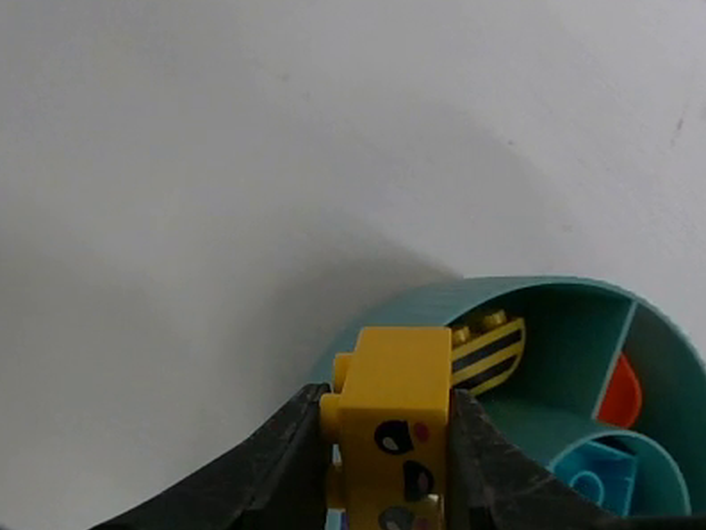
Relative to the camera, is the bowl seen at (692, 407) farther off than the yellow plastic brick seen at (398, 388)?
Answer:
Yes.
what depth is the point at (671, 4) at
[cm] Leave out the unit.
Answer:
34.4
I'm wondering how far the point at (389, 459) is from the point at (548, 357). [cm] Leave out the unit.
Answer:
13.0
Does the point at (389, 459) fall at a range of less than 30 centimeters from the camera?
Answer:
Yes.
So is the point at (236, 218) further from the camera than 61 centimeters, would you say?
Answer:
No.
